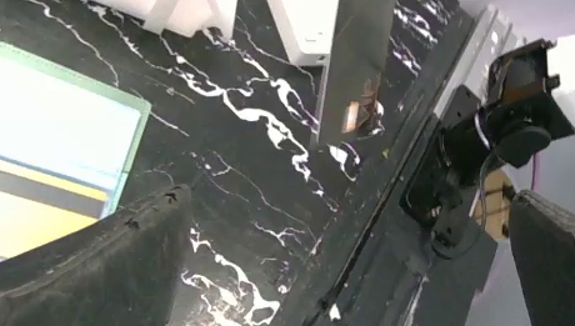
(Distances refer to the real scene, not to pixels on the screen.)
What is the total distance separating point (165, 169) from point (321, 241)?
0.13 metres

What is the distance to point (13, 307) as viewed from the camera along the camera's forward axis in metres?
0.08

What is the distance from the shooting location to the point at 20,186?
1.097ft

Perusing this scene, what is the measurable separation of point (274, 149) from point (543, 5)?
46.7 centimetres

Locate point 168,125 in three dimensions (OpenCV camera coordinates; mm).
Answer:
(-86, -28, 413)

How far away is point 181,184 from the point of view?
0.40 meters

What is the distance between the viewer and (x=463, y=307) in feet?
1.56

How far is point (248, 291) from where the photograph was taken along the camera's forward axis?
39.0cm

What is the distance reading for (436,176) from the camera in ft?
1.70

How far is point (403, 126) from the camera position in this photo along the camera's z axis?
539 mm

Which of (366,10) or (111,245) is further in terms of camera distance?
(366,10)

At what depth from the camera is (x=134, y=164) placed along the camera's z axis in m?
0.39

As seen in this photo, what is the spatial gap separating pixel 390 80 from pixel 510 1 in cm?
27.7

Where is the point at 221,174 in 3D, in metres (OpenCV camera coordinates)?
(-0.048, 0.008, 0.419)

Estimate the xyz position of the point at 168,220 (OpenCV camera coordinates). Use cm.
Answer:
(-2.9, 1.4, 13.8)

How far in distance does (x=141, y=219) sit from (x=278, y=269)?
0.29 m

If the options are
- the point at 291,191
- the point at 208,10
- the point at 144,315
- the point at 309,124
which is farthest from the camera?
the point at 309,124

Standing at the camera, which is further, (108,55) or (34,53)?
(108,55)

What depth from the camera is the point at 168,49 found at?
44.1 cm

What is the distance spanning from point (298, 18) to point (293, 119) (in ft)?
0.33

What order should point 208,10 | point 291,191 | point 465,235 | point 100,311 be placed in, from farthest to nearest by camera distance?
1. point 465,235
2. point 291,191
3. point 208,10
4. point 100,311

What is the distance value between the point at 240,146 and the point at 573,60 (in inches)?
10.98

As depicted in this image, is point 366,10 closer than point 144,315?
No
